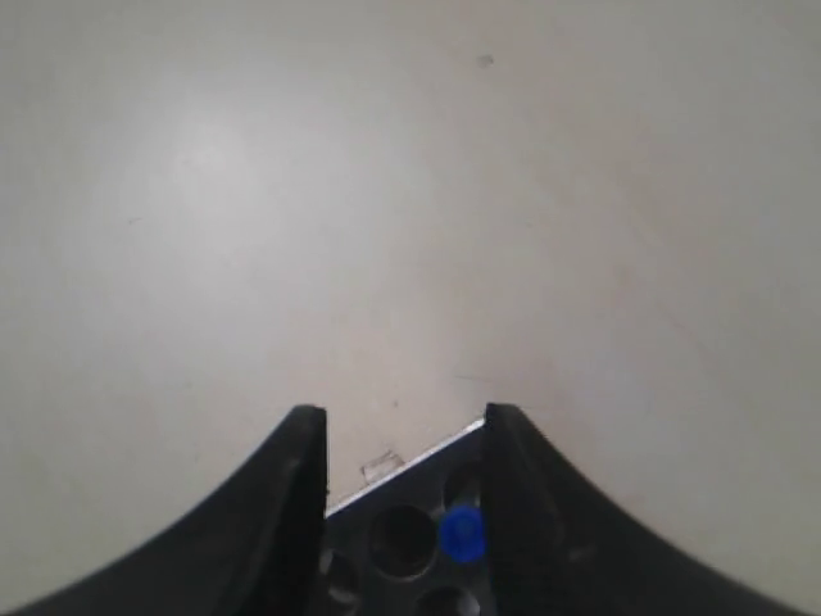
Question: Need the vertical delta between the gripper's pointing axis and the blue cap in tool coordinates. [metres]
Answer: 0.039 m down

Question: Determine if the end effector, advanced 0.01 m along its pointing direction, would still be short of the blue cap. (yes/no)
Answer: yes

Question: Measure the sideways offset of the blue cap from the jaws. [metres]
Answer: 0.014 m right

